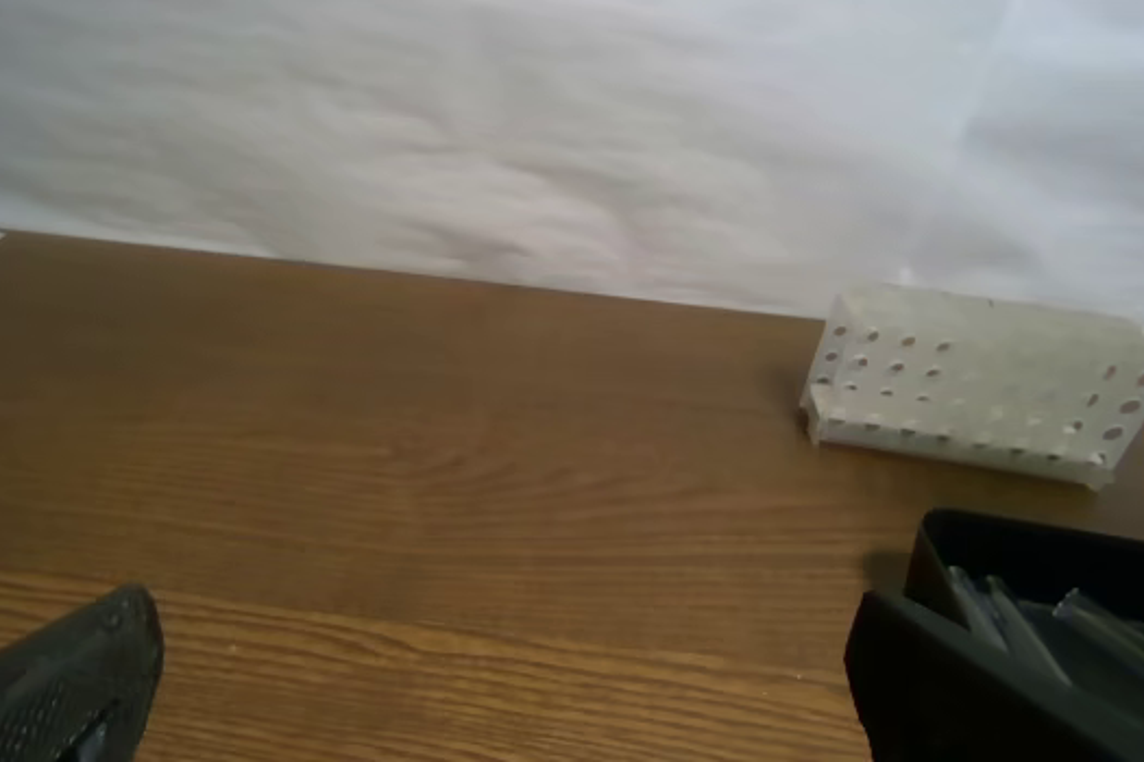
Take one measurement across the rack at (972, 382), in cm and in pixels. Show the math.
Actual span: about 10.6 cm
Opposite edges: (980, 463), (1007, 300)
Span in pixels = sqrt((1007 - 980)^2 + (463 - 300)^2) = 165 px
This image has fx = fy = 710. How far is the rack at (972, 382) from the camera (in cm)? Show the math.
Depth = focal length * actual span / span in pixels = 710 * 10.6 / 165 = 45.6 cm
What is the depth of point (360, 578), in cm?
33.1
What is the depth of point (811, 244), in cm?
59.6
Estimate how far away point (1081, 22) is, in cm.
50.0
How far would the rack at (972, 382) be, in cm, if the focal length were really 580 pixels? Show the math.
Depth = focal length * actual span / span in pixels = 580 * 10.6 / 165 = 37.3 cm
